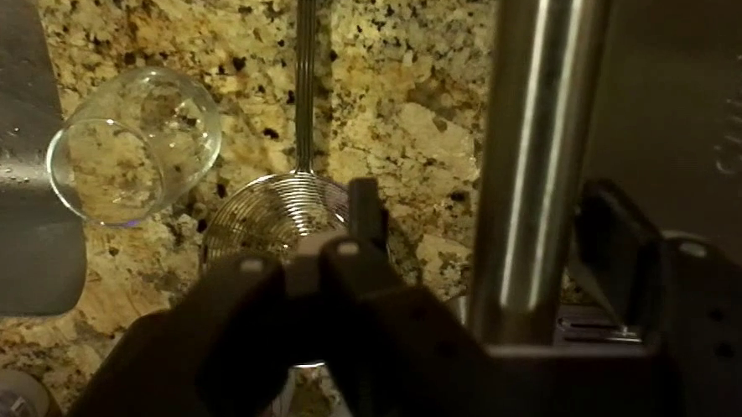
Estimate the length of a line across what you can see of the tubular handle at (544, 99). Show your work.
Actual size ≈ 1.9 cm
Opposite edges: (490, 92), (591, 106)
Size in pixels = sqrt((591 - 490)^2 + (106 - 92)^2) = 102 px
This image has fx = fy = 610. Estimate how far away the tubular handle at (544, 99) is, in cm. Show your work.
Depth = focal length * actual size / size in pixels = 610 * 1.9 / 102 = 11.4 cm
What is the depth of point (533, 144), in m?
0.117
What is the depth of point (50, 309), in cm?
54.8
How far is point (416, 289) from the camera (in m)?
0.103
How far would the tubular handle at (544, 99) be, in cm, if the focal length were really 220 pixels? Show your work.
Depth = focal length * actual size / size in pixels = 220 * 1.9 / 102 = 4.1 cm
